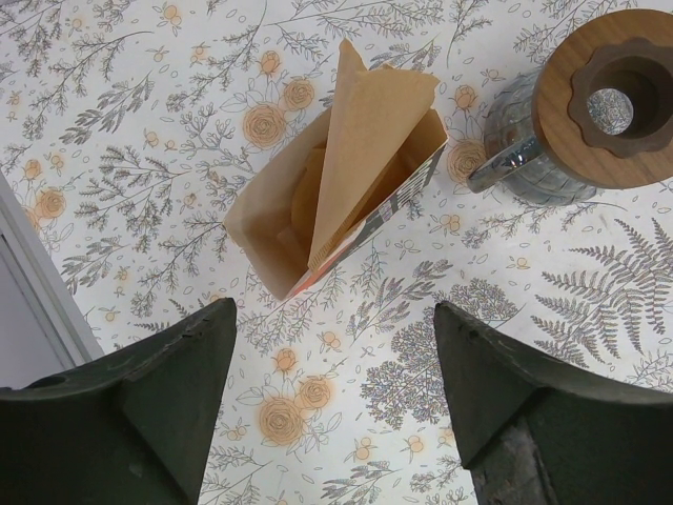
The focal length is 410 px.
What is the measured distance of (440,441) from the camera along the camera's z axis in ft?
1.153

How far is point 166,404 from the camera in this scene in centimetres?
9.0

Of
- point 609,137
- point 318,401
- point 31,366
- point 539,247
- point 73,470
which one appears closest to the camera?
point 73,470

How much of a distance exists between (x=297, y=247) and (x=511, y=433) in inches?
10.68

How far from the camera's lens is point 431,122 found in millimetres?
223

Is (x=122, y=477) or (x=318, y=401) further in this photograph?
(x=318, y=401)

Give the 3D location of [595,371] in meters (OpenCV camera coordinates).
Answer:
(0.213, 0.095, 0.335)

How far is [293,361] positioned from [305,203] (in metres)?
0.146

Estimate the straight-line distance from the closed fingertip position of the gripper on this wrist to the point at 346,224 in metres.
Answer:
0.081

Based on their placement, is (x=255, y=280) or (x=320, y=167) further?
(x=255, y=280)

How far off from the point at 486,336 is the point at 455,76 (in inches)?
11.85

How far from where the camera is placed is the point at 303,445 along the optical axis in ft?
1.200

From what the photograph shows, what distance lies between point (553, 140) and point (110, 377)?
0.246 m

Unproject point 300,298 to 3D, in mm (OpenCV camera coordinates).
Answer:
(-33, 37, 364)

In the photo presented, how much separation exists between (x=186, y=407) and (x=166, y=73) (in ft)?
1.189

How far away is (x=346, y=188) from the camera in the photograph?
0.191 metres

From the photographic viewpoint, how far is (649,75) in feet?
0.766

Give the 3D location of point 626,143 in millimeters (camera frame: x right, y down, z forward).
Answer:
(162, -64, 228)

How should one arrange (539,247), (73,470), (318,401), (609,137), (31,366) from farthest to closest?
(31,366), (318,401), (539,247), (609,137), (73,470)

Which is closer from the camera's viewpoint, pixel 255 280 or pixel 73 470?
pixel 73 470

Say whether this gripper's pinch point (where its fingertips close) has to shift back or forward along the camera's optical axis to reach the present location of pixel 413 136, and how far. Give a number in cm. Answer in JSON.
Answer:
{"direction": "forward", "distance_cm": 8.4}

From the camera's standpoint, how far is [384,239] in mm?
354

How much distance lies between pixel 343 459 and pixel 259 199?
9.67 inches

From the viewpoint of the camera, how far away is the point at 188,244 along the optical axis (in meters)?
0.375

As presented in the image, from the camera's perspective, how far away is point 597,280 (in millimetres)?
334

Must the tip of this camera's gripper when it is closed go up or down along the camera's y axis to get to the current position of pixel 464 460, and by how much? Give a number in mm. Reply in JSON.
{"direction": "down", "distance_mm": 38}

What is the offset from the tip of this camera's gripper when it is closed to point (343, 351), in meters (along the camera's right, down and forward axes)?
(0.007, 0.064, 0.211)
